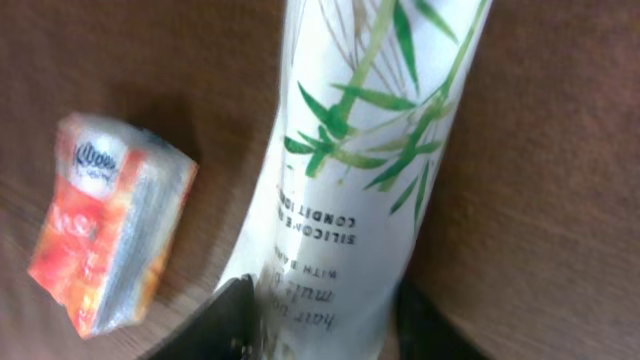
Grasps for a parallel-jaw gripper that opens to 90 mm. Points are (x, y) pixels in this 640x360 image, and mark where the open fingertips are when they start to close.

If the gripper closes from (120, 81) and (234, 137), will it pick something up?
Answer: No

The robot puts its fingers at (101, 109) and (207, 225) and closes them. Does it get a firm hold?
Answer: Yes

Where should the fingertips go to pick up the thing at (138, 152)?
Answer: [[131, 324], [192, 132]]

